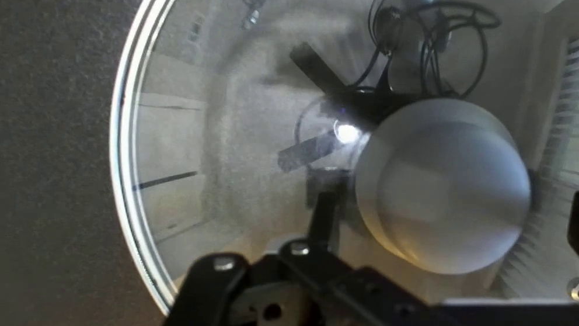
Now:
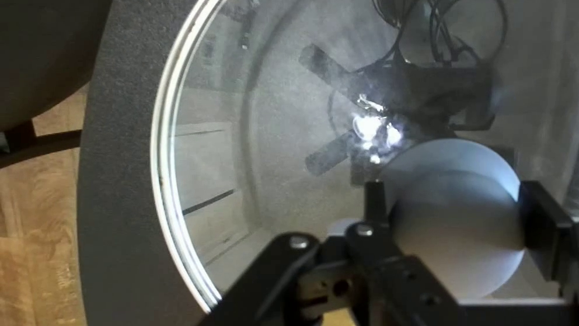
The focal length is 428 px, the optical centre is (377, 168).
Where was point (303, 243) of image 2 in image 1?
on the gripper
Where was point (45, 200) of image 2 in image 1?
out of view
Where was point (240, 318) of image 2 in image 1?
on the gripper
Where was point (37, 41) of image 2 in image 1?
out of view
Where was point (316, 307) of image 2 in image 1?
on the gripper
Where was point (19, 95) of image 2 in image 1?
out of view
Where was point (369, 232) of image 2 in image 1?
on the gripper
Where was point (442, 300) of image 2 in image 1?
on the gripper
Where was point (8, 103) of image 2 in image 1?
out of view
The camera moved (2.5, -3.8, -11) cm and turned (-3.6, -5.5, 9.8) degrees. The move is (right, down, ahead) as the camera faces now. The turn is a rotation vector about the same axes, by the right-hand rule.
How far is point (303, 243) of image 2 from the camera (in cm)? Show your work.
Same point in image 1: it moves with the camera, so can't triangulate
Depth ≈ 11.5 cm
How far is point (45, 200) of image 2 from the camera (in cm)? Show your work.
Same point in image 1: out of view, so can't triangulate
Depth ≈ 106.1 cm
